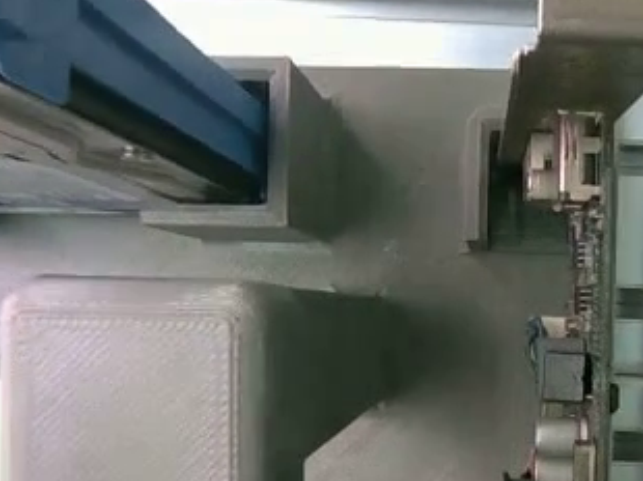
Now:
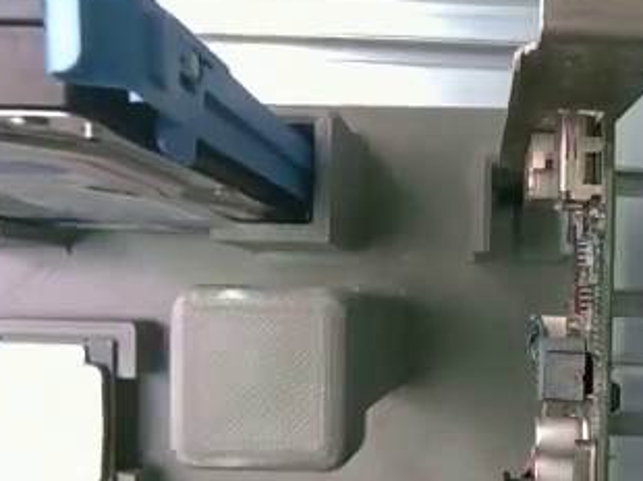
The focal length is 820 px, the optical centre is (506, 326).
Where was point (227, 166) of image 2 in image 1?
[134, 118]
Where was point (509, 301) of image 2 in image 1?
[507, 299]
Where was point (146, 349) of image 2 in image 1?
hidden
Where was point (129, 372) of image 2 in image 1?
hidden
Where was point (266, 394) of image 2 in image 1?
[141, 442]
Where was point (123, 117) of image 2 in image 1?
out of view
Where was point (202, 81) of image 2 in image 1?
out of view
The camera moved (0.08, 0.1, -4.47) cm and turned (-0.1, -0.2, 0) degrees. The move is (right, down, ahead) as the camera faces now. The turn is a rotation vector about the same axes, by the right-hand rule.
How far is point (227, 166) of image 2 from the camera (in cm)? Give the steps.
In image 1: (134, 118)
Lens distortion: small
Without the rotation = (134, 118) rotated by (0.1, 0.2, 0) degrees = (137, 117)
Shift in x = 137 - 227 = -90 px
Pixels from centre = 137 - 506 = -369 px
Depth = (focal length * move right - pixels from centre * move ahead) / shift = (820 * 0.08 - (-369) * (-4.47)) / (-90) = (65.6 - 1649.43) / (-90) = -1583.83 / (-90) = 17.6 cm
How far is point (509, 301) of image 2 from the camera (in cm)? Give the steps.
In image 1: (507, 299)
Lens distortion: small
Without the rotation = (507, 299) rotated by (0.1, 0.2, 0) degrees = (510, 298)
Shift in y = 298 - 301 = -3 px, too small to triangulate
Estimated depth ~ 26.8 cm
